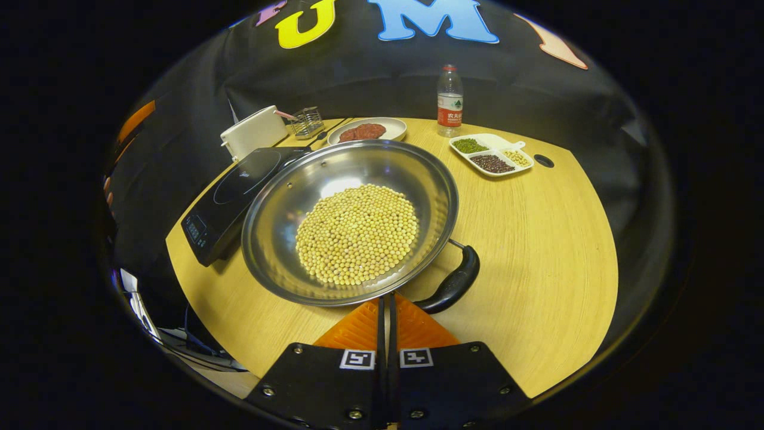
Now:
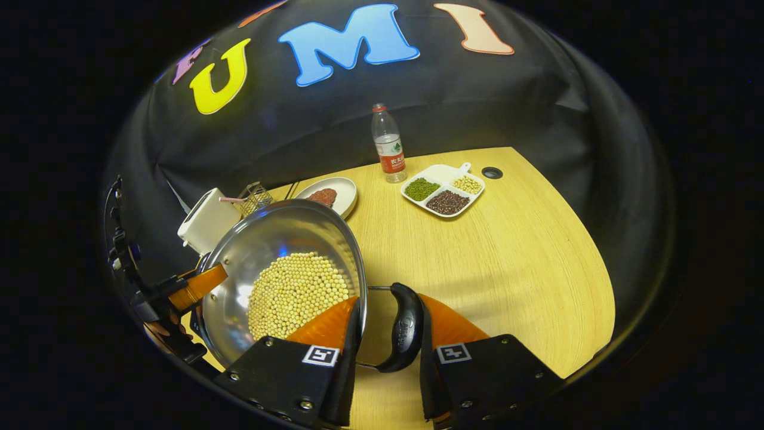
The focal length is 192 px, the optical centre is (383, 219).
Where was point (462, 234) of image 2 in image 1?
[497, 195]
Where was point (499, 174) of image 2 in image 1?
[550, 165]
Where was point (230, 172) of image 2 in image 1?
[291, 97]
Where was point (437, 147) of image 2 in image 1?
[498, 124]
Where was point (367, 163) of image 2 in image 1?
[424, 118]
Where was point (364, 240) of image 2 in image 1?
hidden
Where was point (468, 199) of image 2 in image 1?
[513, 168]
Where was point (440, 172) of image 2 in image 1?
[493, 141]
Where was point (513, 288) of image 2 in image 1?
[532, 265]
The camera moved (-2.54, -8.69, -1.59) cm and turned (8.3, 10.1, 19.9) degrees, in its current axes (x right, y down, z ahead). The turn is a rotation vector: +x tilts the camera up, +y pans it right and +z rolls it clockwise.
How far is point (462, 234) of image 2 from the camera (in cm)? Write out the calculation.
In image 1: (497, 195)
Lens distortion: too large to triangulate
Estimated depth ≈ 32.4 cm
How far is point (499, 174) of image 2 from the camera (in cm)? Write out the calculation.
In image 1: (550, 165)
Lens distortion: too large to triangulate
Estimated depth ≈ 40.8 cm
